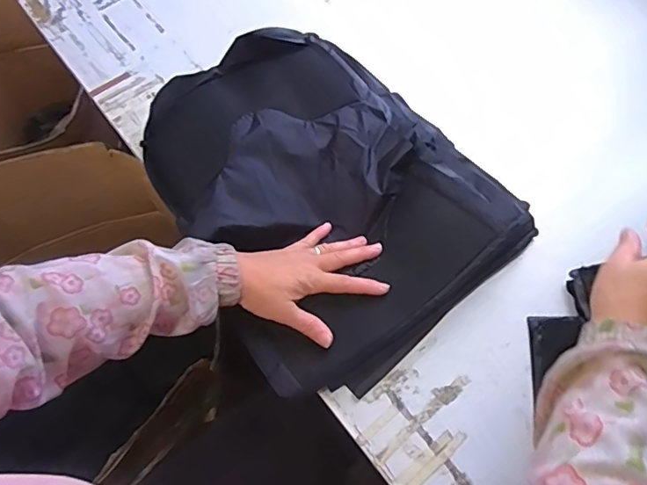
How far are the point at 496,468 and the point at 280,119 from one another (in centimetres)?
44.0

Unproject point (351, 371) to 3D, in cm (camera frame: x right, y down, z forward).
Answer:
(2.9, 13.1, 51.1)

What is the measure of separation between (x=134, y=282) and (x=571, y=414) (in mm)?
364

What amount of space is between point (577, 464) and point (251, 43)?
22.51 inches

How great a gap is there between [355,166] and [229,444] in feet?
1.189

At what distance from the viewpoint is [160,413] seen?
669 mm

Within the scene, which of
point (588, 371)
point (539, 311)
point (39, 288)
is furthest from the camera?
point (539, 311)

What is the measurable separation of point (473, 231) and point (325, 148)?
202 millimetres

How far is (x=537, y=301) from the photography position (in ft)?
1.784

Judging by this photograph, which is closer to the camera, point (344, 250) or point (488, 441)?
point (488, 441)

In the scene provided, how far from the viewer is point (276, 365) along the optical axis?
497mm

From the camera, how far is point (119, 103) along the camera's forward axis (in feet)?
2.322

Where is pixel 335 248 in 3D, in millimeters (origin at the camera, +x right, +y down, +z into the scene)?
(14, 6, 559)

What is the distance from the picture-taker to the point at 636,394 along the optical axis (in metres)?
0.330

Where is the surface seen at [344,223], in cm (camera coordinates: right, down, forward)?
(2.5, -2.2, 58.6)

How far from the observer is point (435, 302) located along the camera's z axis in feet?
1.687

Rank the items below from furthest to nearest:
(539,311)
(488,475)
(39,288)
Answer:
(539,311), (488,475), (39,288)

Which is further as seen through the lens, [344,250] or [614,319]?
[344,250]

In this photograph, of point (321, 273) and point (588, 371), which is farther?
point (321, 273)

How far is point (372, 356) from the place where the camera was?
514 mm

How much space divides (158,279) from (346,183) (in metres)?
0.243

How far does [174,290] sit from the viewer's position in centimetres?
45.9

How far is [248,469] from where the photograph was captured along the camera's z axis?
1.973 ft
